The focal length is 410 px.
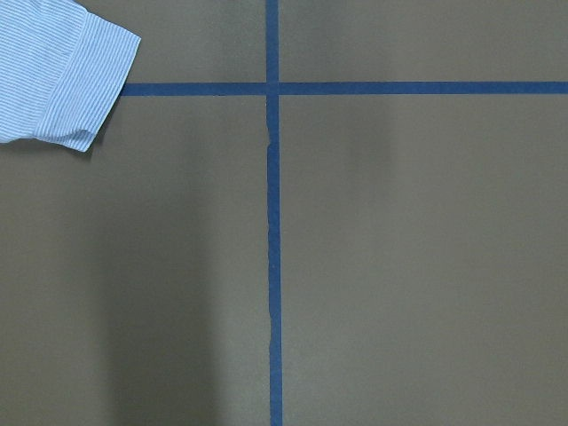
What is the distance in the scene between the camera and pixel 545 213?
0.339 meters

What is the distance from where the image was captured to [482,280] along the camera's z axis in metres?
0.338

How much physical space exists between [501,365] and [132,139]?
353 millimetres

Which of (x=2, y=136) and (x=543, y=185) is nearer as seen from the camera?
(x=2, y=136)

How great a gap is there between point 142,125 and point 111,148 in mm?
31

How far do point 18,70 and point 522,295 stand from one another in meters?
0.444

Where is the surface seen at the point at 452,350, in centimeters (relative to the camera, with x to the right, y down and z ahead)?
(13.8, 11.4, 33.8)

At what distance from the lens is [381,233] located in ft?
1.094

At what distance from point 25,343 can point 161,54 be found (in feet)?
0.831

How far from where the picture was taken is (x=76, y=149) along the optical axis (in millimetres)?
323

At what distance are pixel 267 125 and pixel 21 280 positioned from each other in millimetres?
229

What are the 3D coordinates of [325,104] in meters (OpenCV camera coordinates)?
(0.032, -0.086, 0.329)

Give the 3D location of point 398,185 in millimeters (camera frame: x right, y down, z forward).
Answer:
(92, -21, 333)

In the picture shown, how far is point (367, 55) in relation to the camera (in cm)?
32.9

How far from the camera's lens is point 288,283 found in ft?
1.088

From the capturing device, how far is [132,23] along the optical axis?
32.2 centimetres

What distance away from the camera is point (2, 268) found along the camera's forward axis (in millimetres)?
322

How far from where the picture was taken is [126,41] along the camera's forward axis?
0.322 metres

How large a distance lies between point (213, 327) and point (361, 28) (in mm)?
267
